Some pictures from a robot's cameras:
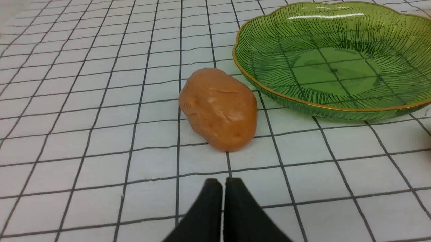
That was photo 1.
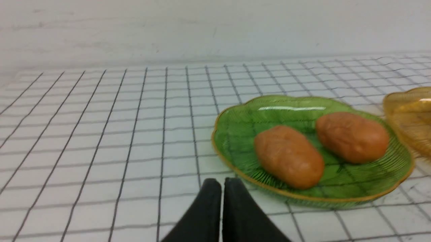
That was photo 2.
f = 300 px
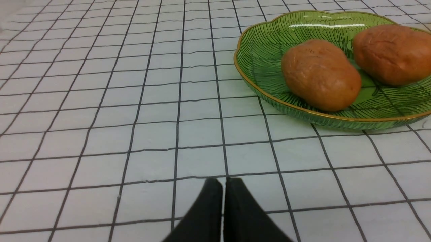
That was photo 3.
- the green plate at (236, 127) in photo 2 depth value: 46 centimeters
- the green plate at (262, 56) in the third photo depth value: 42 centimeters
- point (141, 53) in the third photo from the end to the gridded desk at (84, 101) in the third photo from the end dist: 12 centimeters
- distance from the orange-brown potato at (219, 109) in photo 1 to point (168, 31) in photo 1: 28 centimeters
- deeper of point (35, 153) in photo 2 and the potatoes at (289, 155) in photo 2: point (35, 153) in photo 2
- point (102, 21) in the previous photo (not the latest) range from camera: 67 centimeters
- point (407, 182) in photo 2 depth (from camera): 38 centimeters
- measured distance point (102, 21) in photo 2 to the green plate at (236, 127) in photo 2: 42 centimeters
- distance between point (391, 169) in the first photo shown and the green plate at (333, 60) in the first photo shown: 18 centimeters
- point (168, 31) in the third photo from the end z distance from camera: 50 centimeters
